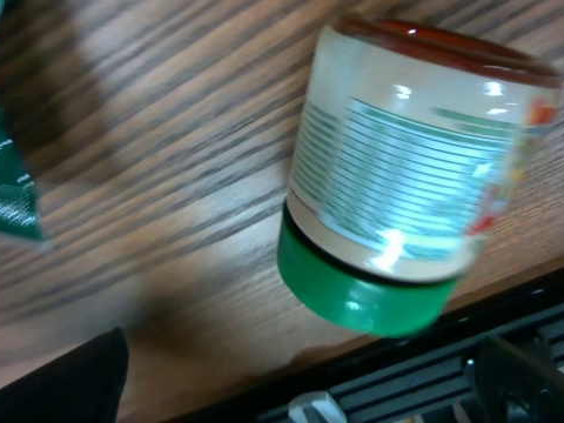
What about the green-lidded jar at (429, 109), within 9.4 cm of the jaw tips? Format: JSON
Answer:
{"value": true}
